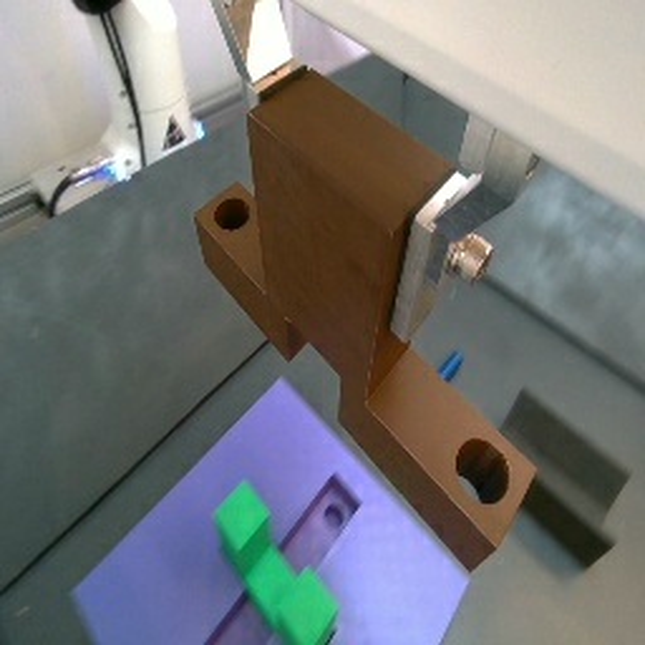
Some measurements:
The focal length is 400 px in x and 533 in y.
Q1. In terms of distance from the camera, does the spot at pixel (485, 522) exceed the spot at pixel (34, 280)?
A1. No.

Q2. Depth of the spot at pixel (492, 515) from the viewer?
A2. That's 14.5 centimetres.

Q3. How much is the distance from the spot at pixel (563, 293) to the spot at pixel (492, 515)?
A3. Roughly 51.1 centimetres in a straight line.

Q4. Tell me how far into the scene the spot at pixel (49, 479) sits, measured from the camera.
A4. I'd say 37.5 centimetres.

Q5. What is the distance between the camera and the spot at pixel (585, 376)?
A5. Close to 52.1 centimetres.

Q6. What is the depth value of the spot at pixel (563, 293)?
A6. About 55.7 centimetres from the camera.

